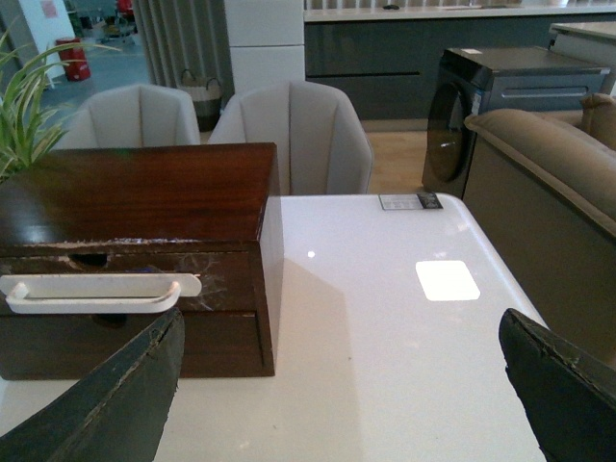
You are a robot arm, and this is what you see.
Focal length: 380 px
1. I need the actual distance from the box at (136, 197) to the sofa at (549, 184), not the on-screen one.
about 1.220 meters
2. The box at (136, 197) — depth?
about 0.453 meters
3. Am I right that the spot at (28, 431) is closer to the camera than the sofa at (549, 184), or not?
yes
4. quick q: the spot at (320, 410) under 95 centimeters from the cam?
yes
